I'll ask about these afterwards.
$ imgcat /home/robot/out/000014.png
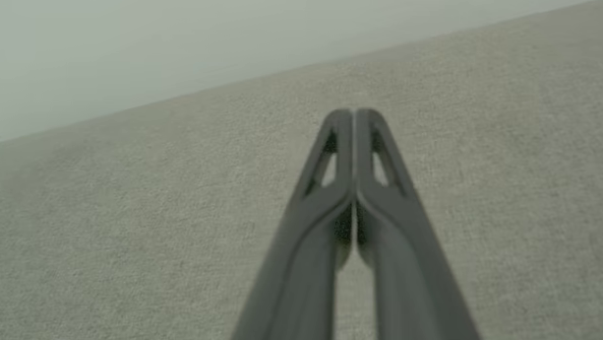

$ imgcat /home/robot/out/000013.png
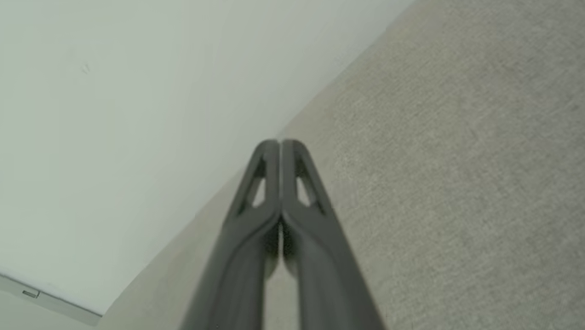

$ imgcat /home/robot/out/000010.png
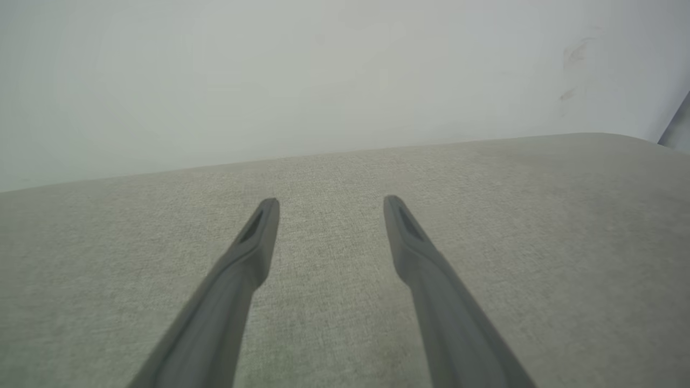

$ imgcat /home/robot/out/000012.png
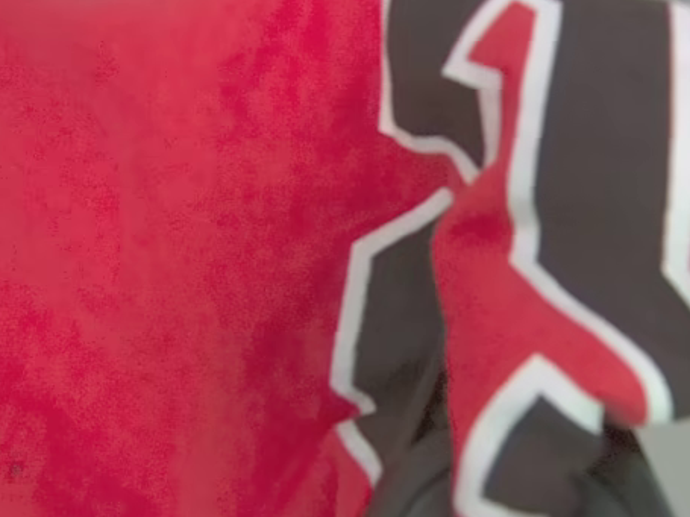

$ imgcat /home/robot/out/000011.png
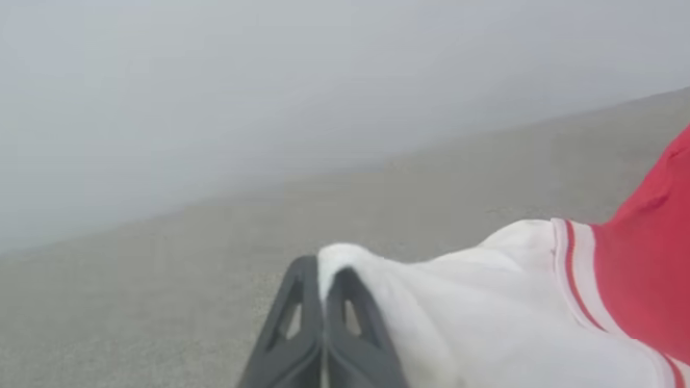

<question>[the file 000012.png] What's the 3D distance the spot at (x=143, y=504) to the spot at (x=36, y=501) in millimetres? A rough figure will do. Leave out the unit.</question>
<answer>18</answer>
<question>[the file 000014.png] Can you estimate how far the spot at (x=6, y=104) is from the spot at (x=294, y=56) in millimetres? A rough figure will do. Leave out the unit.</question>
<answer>513</answer>
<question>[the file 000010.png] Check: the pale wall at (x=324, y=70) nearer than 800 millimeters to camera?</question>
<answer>Yes.</answer>
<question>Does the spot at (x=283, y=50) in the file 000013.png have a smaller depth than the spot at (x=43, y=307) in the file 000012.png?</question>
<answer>No.</answer>
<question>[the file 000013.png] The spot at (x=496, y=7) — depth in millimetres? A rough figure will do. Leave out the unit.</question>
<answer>286</answer>
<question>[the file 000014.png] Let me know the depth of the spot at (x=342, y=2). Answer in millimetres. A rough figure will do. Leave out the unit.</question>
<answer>625</answer>
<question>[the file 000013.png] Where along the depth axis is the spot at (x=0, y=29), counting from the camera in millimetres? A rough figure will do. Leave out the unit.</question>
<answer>610</answer>
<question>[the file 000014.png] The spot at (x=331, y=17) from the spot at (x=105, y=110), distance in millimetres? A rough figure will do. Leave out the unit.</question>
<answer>415</answer>
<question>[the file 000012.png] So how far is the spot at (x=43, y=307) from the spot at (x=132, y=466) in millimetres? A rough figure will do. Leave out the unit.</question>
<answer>34</answer>
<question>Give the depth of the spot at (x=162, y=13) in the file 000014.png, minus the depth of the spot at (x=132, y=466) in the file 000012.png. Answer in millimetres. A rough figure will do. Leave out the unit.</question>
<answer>533</answer>
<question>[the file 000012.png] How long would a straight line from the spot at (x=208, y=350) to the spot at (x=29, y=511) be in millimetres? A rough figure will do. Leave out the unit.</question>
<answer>45</answer>
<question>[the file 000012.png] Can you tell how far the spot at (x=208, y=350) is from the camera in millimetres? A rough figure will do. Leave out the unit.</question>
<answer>143</answer>
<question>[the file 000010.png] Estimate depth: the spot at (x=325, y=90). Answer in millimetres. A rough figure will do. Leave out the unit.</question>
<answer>465</answer>
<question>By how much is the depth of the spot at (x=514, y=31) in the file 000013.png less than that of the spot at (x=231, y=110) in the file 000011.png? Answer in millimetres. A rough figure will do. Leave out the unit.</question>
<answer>324</answer>
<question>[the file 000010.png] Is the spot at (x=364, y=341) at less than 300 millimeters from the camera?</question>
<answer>Yes.</answer>
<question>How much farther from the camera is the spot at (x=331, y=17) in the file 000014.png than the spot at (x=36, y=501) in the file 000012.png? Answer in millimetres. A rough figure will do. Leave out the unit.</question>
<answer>492</answer>
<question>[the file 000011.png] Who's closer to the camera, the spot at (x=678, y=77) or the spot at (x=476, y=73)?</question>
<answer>spot at (x=476, y=73)</answer>
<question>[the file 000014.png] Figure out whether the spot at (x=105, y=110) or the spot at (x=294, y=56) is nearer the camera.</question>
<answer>spot at (x=294, y=56)</answer>
